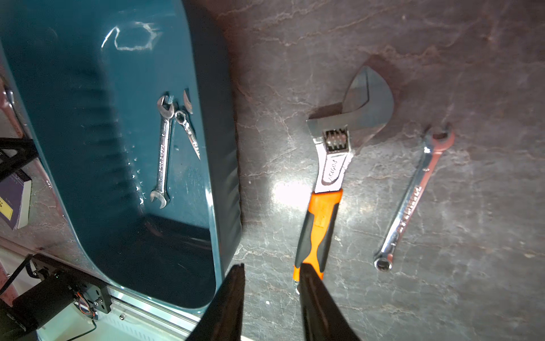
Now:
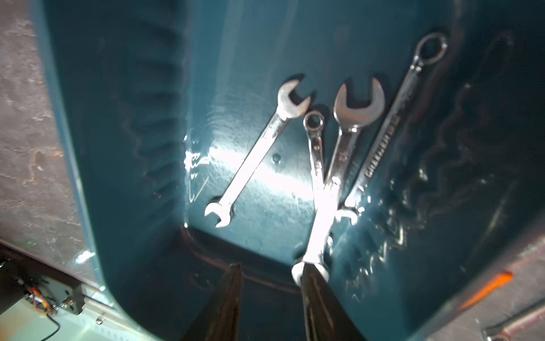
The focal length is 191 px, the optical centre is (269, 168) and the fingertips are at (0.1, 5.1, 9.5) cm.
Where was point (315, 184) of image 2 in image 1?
[200, 158]
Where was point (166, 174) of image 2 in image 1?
[118, 175]
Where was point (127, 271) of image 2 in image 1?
[102, 248]
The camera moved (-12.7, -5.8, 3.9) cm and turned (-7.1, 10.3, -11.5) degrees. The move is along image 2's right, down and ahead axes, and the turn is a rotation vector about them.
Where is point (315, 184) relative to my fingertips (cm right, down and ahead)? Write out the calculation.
Same point in image 1: (200, 158)
Lens distortion: small
With the camera's turn undone = (200, 158) rotated by (7.1, -10.3, 11.5) degrees = (163, 113)
Parallax in x = 163 - 315 = -152 px
Pixels from centre = 163 - 269 = -106 px
Depth = (focal length × move right - pixels from centre × move ahead) / parallax = (191 × (-12.7) - (-106) × 3.9) / (-152) = (-2425.7 - (-413.4)) / (-152) = -2012.3 / (-152) = 13.2 cm
Right of the camera = (x - centre x) × depth / focal length = (315 - 269) × 13.2 / 191 = 3.2 cm
Down from the camera = (y - centre y) × depth / focal length = (184 - 168) × 13.2 / 191 = 1.1 cm
Offset = (right, down, depth) - fingertips = (3.2, 1.1, 13.2) - (0.1, 5.1, 9.5) = (3.1, -4.0, 3.7) cm
Between the fingers? no
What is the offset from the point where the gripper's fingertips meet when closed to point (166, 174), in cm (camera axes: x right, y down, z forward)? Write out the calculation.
Same point in image 1: (118, 175)
Lens distortion: small
With the camera's turn undone = (118, 175) rotated by (7.1, -10.3, 11.5) degrees = (54, 110)
Parallax in x = 54 - 166 = -112 px
Pixels from centre = 54 - 269 = -215 px
Depth = (focal length × move right - pixels from centre × move ahead) / parallax = (191 × (-12.7) - (-215) × 3.9) / (-112) = (-2425.7 - (-838.5)) / (-112) = -1587.2 / (-112) = 14.2 cm
Right of the camera = (x - centre x) × depth / focal length = (166 - 269) × 14.2 / 191 = -7.7 cm
Down from the camera = (y - centre y) × depth / focal length = (174 - 168) × 14.2 / 191 = 0.4 cm
Offset = (right, down, depth) - fingertips = (-7.7, 0.4, 14.2) - (0.1, 5.1, 9.5) = (-7.8, -4.7, 4.7) cm
Between the fingers? no
